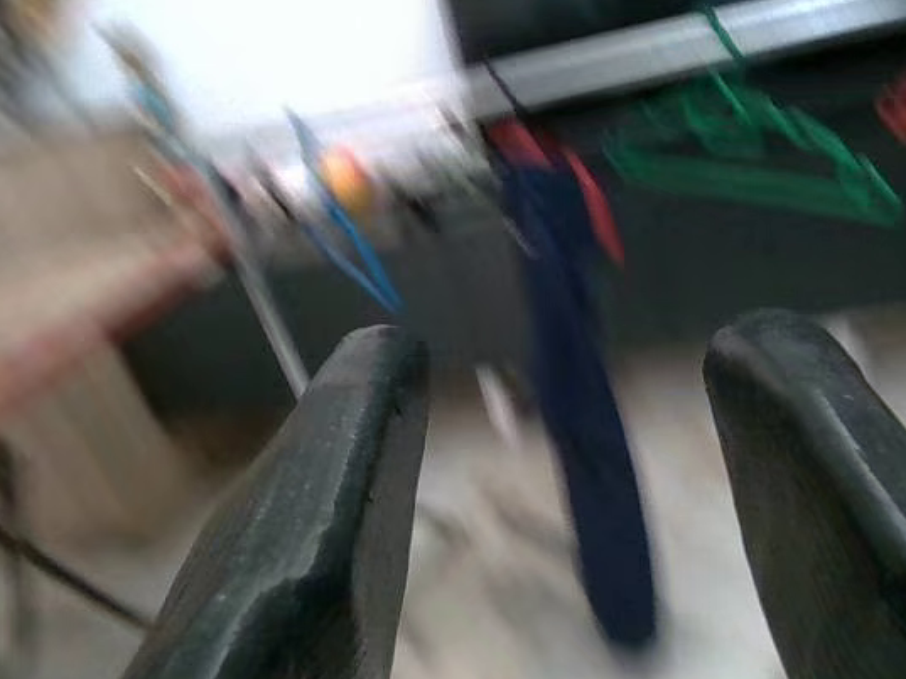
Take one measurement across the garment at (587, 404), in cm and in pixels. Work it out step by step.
Actual span ≈ 9.4 cm
Edges: (542, 413), (614, 400)
Span in the image = sqrt((614 - 542)^2 + (413 - 400)^2) = 73 px
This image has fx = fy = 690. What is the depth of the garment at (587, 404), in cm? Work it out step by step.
Distance = focal length * actual span / span in the image = 690 * 9.4 / 73 = 88.8 cm
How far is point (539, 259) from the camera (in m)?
0.83
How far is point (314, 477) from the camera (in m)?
0.06
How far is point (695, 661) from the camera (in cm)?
93.9
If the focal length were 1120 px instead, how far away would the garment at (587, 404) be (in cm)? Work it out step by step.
Distance = focal length * actual span / span in the image = 1120 * 9.4 / 73 = 144.2 cm
